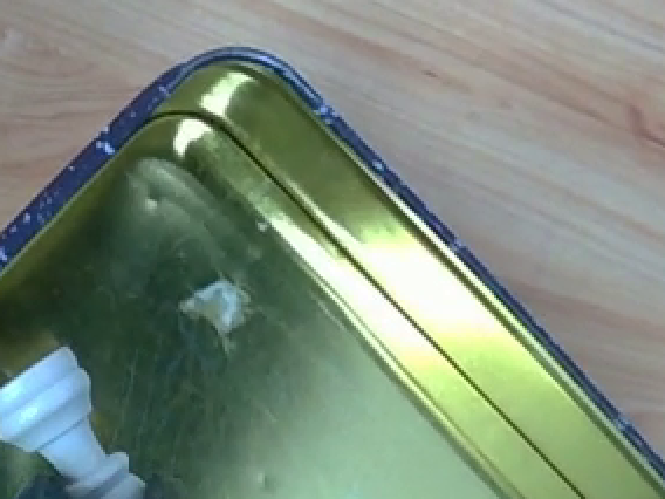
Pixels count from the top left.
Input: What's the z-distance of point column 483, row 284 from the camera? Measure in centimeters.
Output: 18.6 cm
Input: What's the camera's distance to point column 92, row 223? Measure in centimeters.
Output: 19.6 cm
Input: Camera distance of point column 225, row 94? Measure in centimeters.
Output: 19.5 cm
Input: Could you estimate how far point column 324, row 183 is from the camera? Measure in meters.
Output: 0.199 m
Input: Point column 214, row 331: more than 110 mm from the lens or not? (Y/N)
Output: Y
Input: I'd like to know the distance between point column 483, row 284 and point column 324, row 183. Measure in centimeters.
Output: 3.6 cm
